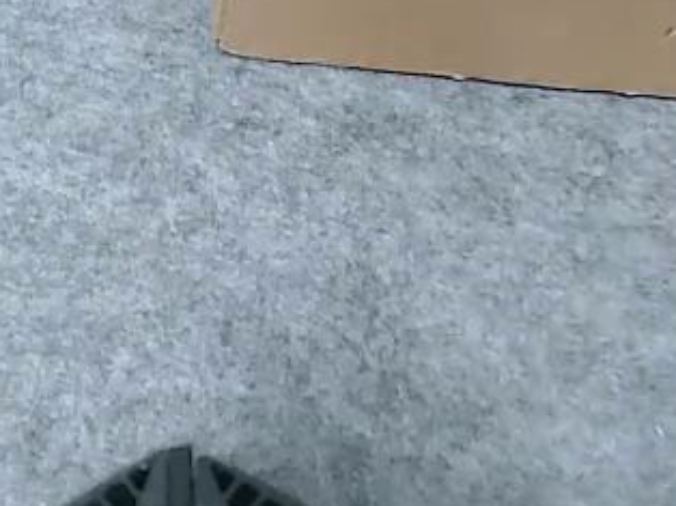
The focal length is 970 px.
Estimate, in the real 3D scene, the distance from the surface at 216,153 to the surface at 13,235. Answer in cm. 5.4
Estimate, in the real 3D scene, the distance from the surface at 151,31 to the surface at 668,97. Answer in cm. 14.7
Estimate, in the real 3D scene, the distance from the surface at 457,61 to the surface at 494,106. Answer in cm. 1.6
